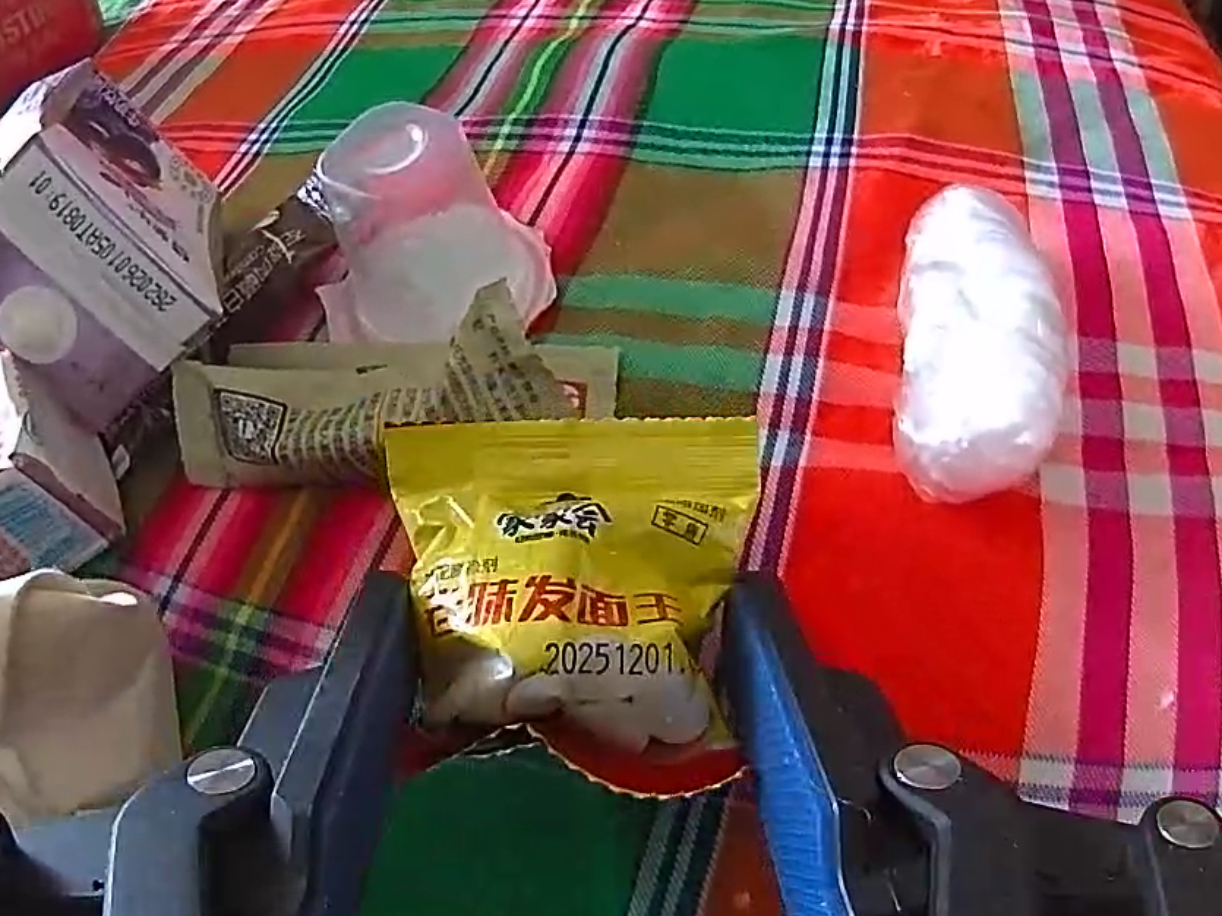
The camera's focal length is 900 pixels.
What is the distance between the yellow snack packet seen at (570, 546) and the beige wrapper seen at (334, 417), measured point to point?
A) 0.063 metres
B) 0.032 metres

A

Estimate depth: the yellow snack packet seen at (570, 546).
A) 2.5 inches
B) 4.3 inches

B

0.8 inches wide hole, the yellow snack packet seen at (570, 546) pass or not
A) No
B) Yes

A

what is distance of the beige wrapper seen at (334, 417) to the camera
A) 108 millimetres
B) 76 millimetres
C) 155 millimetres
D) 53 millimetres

C

